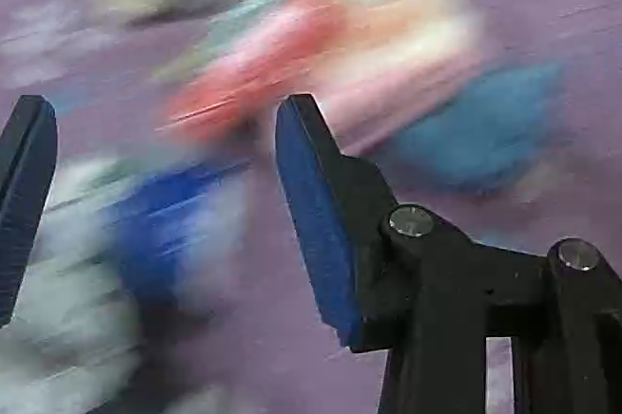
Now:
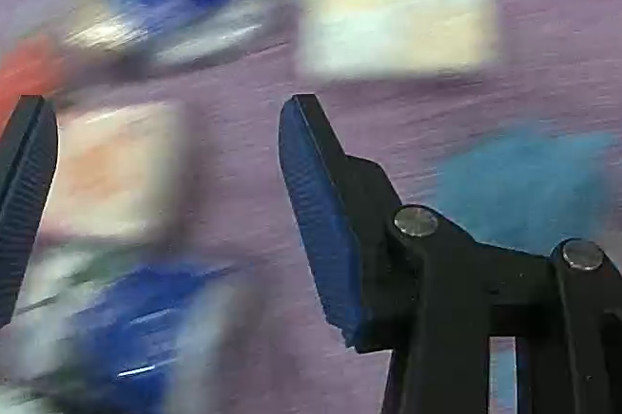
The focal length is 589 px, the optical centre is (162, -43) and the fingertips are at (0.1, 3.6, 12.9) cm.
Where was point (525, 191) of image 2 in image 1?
[474, 121]
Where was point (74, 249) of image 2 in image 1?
[96, 158]
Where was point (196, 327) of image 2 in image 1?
[215, 213]
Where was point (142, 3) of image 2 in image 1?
out of view
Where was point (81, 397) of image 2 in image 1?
[108, 278]
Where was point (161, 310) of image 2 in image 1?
[180, 201]
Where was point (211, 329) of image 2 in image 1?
[230, 214]
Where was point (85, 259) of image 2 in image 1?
[106, 165]
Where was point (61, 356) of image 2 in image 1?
[89, 245]
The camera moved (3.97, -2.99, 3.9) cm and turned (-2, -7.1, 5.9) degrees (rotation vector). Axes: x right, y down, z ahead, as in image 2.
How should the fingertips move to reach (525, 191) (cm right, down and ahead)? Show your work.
Match in image 1: (474, 121)
Lens distortion: too large to triangulate
Depth ≈ 14.5 cm
Right of the camera ≈ 11.2 cm
Down from the camera ≈ 7.2 cm
From the fingertips = (right, down, depth) − fingertips = (11.2, 7.2, 14.5) − (0.1, 3.6, 12.9) = (11.1, 3.6, 1.6) cm
Between the fingers? no
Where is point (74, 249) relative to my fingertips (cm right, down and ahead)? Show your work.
Match in image 1: (96, 158)
Lens distortion: noticeable, but triangulation still works here
Corrected for the turn = (96, 158) rotated by (2, 7.1, -5.9) degrees = (189, 136)
Parallax in x = 189 − 74 = 115 px
Pixels from centre = 189 − 162 = 27 px
Depth = (focal length × move right − pixels from centre × move ahead) / parallax = (589 × 3.97 − 27 × 3.9) / 115 = (2338.33 − 105.3) / 115 = 2233.03 / 115 = 19.4 cm
Right of the camera ≈ -3.2 cm
Down from the camera ≈ 10.6 cm
From the fingertips = (right, down, depth) − fingertips = (-3.2, 10.6, 19.4) − (0.1, 3.6, 12.9) = (-3.3, 7.0, 6.5) cm
Between the fingers? no
